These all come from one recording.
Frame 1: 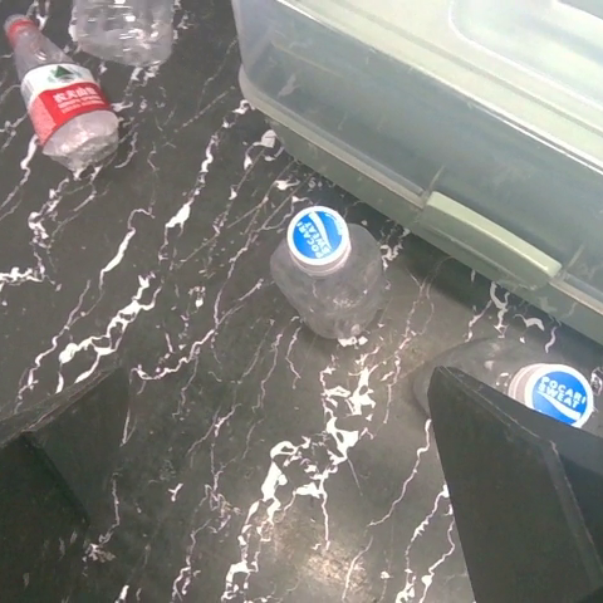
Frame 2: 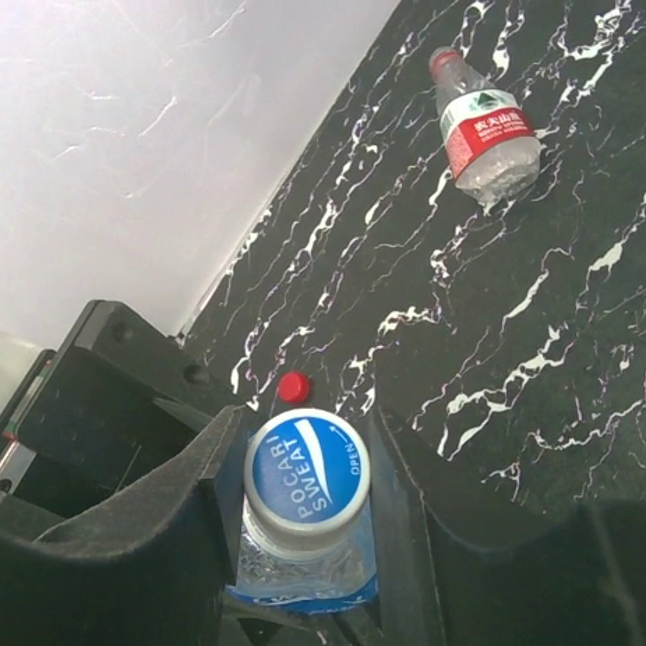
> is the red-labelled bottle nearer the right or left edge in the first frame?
Left.
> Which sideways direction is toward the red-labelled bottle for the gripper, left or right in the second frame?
Right.
